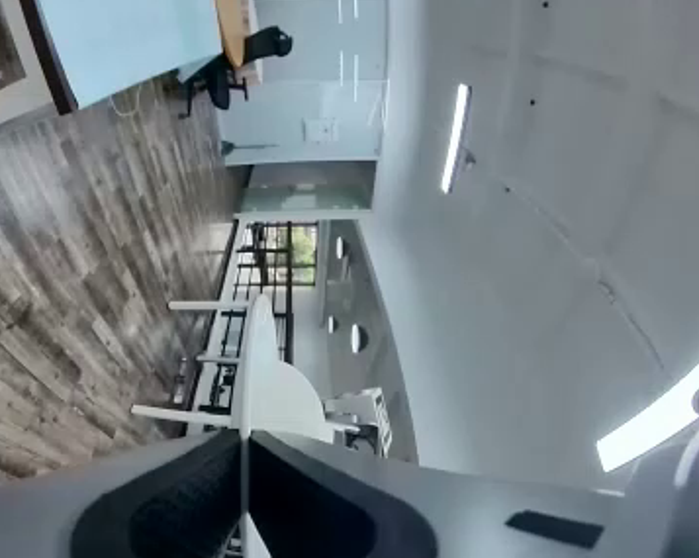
distance camera point [333, 112]
Round it.
Point [333, 112] sits about 3.9 meters away.
What's the depth to point [138, 85]? Round it.
1.5 meters from the camera.
Is the camera closer to point [136, 183] than to point [38, 320]? Return a boolean.
False
Depth estimate for point [441, 237], please. Round it.
4.8 meters, roughly.
